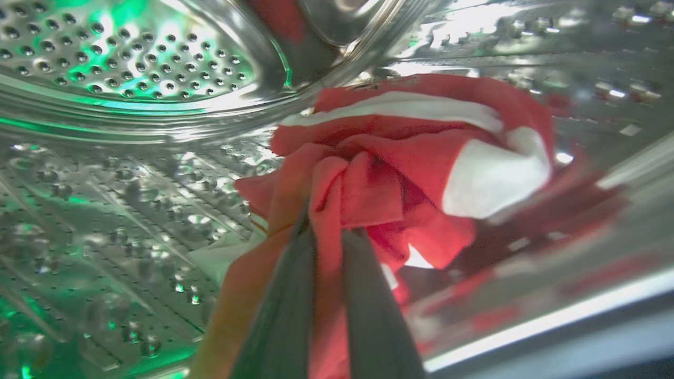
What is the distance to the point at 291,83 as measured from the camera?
34.5 centimetres

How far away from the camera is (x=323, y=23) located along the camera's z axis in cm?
30.1

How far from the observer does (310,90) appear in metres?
0.349

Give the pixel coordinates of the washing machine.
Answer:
(127, 63)

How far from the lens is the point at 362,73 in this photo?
1.128 ft

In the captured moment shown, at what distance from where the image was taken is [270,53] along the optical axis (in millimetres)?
309

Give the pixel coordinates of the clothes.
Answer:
[399, 157]

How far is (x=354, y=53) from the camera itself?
0.344 m
